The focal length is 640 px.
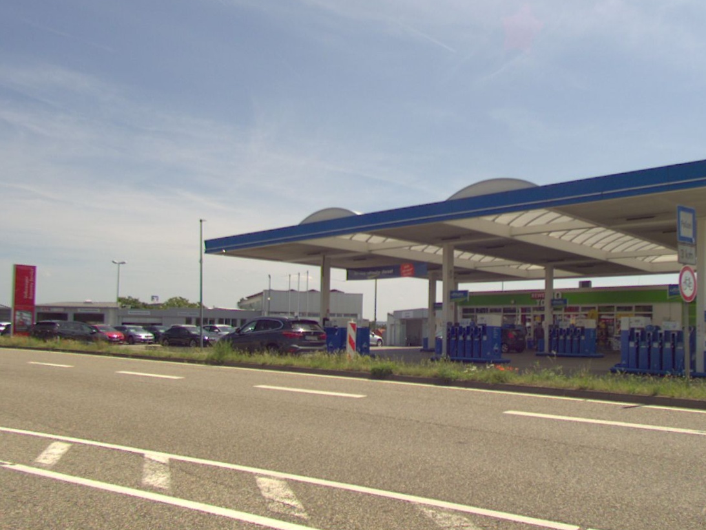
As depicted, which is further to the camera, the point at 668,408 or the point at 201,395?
the point at 201,395

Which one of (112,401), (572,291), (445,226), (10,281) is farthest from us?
(572,291)

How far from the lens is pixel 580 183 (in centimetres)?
1842

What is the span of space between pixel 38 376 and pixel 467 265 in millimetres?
25454

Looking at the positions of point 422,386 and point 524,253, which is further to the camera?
point 524,253

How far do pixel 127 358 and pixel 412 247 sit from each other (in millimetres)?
15948

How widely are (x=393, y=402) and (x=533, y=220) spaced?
1789 centimetres

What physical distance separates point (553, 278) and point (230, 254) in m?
17.1

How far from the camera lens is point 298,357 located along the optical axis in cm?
1747

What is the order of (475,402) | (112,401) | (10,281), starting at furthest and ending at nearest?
(10,281) → (112,401) → (475,402)

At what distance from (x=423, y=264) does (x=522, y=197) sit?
981 centimetres

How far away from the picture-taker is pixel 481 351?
84.5 feet

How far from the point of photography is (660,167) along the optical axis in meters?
16.8

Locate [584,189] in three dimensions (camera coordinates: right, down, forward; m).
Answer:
(6.68, -2.10, 18.36)

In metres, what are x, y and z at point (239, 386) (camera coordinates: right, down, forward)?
(-2.32, 2.42, 13.26)

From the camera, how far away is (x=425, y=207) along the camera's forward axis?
74.2ft

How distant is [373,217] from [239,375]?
10427 mm

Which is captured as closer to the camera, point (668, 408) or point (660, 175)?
point (668, 408)

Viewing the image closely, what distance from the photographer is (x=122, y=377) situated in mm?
15481

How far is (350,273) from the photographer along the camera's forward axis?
32750mm

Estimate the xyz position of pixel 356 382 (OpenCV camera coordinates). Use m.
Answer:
(0.10, 2.39, 13.37)

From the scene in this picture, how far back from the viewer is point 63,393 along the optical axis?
1269cm

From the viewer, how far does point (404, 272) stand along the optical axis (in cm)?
3011
